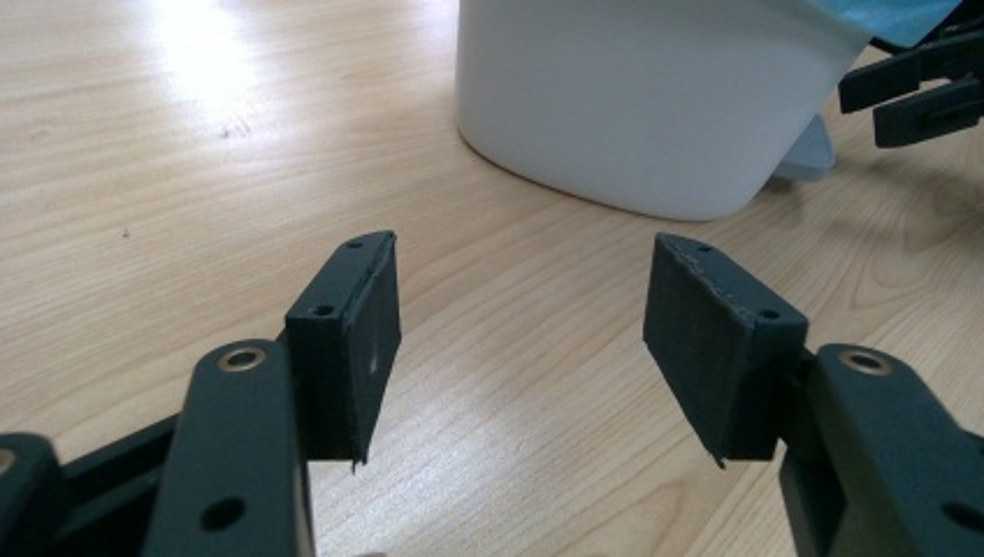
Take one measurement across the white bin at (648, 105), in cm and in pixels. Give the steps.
Actual span ~ 17.2 cm
Opposite edges: (458, 110), (820, 110)
Span in the image = 820 - 458 = 362 px
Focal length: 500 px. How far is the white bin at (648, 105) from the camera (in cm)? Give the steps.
Depth = focal length * actual span / span in the image = 500 * 17.2 / 362 = 23.8 cm
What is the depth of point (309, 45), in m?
0.34
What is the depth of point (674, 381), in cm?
9.9
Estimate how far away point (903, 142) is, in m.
0.26
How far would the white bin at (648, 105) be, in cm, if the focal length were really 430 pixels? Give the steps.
Depth = focal length * actual span / span in the image = 430 * 17.2 / 362 = 20.4 cm
